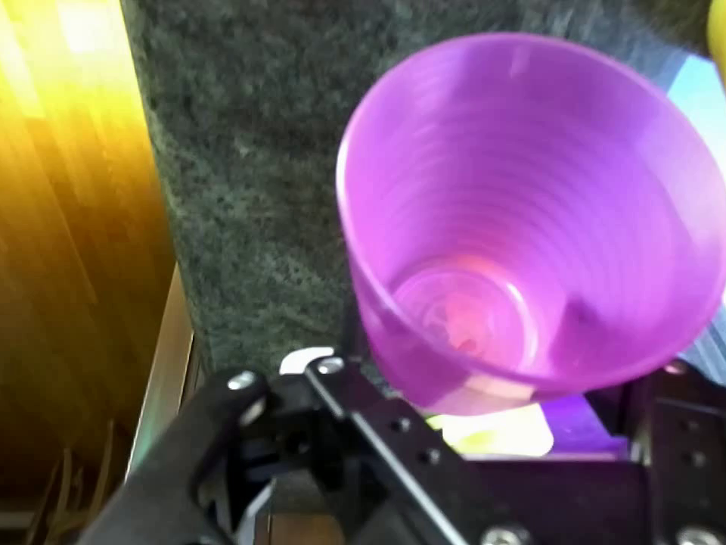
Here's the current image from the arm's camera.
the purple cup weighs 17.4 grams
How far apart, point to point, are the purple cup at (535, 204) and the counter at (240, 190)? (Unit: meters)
Best guess: 0.192 m.
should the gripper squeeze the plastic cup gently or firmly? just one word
gently
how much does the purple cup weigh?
the purple cup weighs 17.4 grams.
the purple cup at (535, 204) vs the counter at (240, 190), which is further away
I'd go with the counter.
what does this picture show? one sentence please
it's a close-up from a gripper's camera of a purple cup over a dark speckled counter, with a wood floor off to the side.
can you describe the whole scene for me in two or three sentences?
a black gripper is at the bottom of the view, with a purple plastic cup right by its fingers. behind it is a dark speckled countertop, and a shiny wooden floor shows on the left. there are some bright yellow, white and purple bits partly hidden around the cup.
